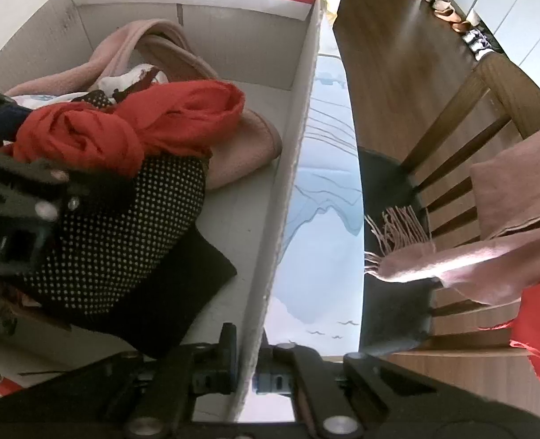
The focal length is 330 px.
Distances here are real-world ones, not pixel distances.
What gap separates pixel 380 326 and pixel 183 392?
0.521m

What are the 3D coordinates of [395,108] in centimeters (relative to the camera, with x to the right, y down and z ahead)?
(54.1, -48.6, 129.7)

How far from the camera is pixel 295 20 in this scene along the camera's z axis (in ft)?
0.710

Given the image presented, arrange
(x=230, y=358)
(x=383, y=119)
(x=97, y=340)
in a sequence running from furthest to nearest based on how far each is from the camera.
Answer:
(x=383, y=119)
(x=97, y=340)
(x=230, y=358)

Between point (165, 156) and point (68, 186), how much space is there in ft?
0.258

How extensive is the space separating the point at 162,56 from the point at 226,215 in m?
0.134

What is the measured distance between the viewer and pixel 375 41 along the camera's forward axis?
1.487 metres

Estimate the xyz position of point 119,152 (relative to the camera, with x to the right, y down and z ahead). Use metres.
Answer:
(-0.062, -0.029, 0.127)

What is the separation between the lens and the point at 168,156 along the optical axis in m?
0.171

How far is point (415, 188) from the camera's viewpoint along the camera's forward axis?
0.637m

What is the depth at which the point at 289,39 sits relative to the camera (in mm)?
235

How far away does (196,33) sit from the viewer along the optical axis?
235 millimetres

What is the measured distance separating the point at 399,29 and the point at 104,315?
203.4 cm

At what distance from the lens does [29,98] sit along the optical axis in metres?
0.152

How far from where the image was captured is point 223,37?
23.9 cm

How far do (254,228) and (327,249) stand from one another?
0.054m

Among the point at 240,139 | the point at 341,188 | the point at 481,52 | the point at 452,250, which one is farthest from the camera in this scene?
the point at 481,52

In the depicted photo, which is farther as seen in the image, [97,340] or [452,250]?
[452,250]

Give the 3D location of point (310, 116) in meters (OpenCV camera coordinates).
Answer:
(0.035, -0.089, 0.274)

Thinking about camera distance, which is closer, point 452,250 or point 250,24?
point 250,24

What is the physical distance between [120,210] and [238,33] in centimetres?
17.4

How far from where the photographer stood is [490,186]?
419mm

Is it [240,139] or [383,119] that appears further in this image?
[383,119]
